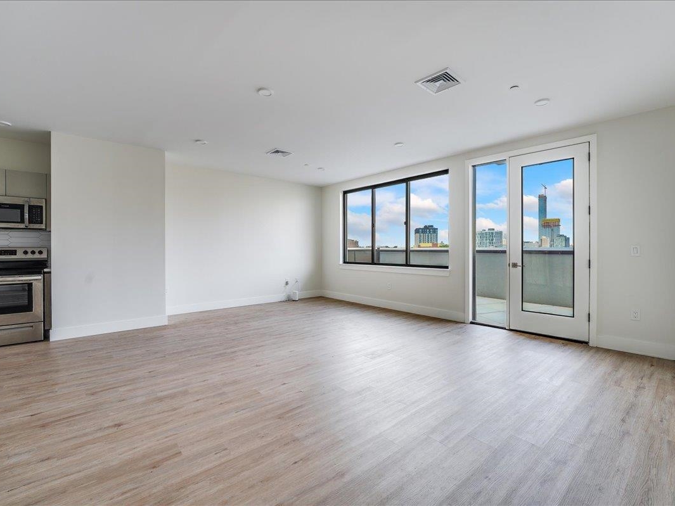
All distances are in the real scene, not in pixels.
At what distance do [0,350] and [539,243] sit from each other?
22.2ft

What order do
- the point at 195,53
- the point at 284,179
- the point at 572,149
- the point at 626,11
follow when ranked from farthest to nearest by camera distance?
the point at 284,179
the point at 572,149
the point at 195,53
the point at 626,11

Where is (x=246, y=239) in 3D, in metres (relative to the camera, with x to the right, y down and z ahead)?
(-1.87, -0.27, 6.87)

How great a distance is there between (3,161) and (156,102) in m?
2.98

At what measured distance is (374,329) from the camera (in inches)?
187

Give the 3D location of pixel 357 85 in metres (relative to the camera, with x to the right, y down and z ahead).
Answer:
(0.19, -1.54, 3.02)

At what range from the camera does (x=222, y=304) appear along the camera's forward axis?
21.4ft

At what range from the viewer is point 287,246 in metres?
7.51

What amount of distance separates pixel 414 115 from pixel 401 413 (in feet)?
9.99

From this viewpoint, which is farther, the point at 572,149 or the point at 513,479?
the point at 572,149

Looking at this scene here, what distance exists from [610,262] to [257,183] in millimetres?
6089

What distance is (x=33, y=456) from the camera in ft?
6.31

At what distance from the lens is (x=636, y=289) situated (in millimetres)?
3503

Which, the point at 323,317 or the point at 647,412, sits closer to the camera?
the point at 647,412

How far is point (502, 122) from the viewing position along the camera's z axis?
3.80m

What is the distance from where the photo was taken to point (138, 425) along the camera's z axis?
2239mm

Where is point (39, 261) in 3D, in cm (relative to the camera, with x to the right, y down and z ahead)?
(-407, 11, 468)

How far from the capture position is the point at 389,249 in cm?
682

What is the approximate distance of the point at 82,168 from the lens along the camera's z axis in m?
4.61

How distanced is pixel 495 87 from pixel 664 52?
46.2 inches

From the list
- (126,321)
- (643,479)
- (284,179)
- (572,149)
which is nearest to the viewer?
(643,479)

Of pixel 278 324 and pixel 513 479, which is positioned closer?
pixel 513 479

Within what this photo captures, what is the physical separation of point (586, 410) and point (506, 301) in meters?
2.45
